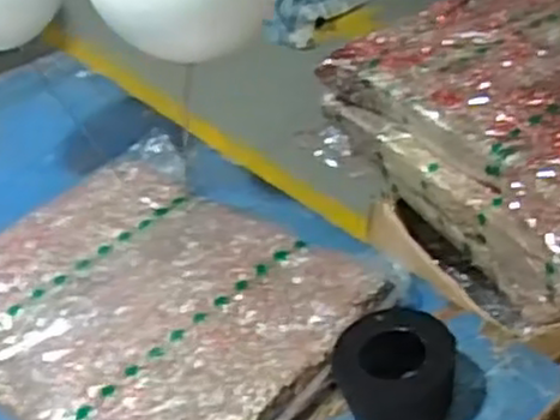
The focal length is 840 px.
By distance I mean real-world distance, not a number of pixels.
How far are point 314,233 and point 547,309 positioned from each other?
325 millimetres

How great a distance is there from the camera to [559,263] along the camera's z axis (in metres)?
0.844

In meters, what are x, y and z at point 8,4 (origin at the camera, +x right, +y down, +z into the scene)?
(-0.308, -0.235, 1.086)

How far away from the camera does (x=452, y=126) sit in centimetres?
100.9

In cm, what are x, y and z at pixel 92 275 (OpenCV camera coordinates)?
(-21.1, 7.8, 101.9)

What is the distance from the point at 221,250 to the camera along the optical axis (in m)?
1.029

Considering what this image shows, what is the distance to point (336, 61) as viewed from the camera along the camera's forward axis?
1219mm

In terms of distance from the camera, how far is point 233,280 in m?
0.970

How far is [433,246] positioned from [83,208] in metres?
0.506

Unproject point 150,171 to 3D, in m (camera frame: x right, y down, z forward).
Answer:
(-0.173, -0.050, 1.226)

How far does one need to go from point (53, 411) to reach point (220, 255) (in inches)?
10.35

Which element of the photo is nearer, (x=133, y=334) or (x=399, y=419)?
(x=399, y=419)

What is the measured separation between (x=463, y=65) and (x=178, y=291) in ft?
1.558

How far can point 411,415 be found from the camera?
0.786m

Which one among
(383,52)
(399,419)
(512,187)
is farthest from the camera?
(383,52)

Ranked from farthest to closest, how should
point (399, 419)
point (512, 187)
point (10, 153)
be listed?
point (10, 153)
point (512, 187)
point (399, 419)

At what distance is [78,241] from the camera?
1.087m

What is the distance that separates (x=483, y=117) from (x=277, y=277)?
313 millimetres

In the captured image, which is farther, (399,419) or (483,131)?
(483,131)

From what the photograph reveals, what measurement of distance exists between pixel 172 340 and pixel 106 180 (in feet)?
1.196

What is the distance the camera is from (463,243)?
1.059 meters

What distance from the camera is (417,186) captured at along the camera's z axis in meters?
1.091

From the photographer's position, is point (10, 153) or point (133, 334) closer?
point (133, 334)
